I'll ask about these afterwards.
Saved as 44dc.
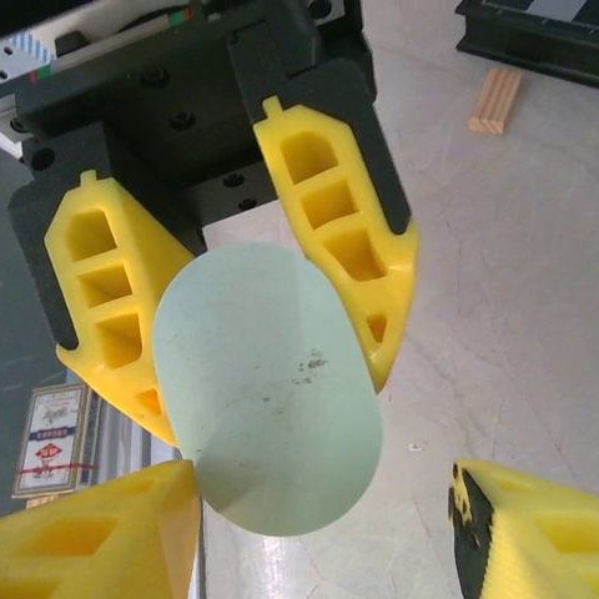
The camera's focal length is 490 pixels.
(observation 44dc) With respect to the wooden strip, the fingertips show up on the left side of the frame.
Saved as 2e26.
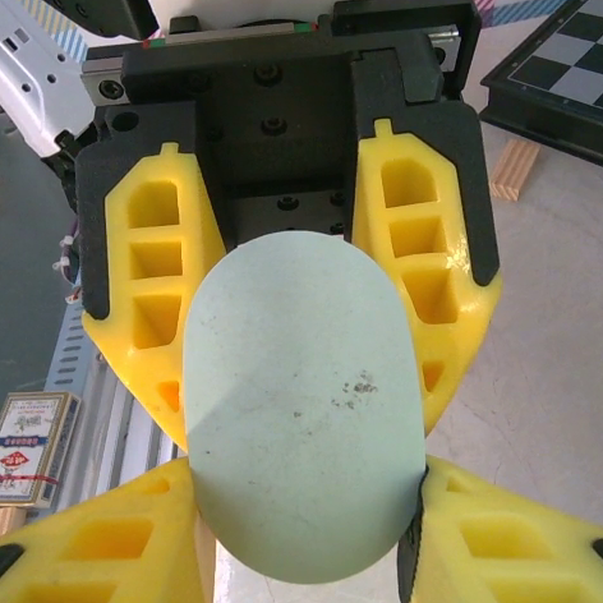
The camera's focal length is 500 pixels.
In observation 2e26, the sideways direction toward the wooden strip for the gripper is right.
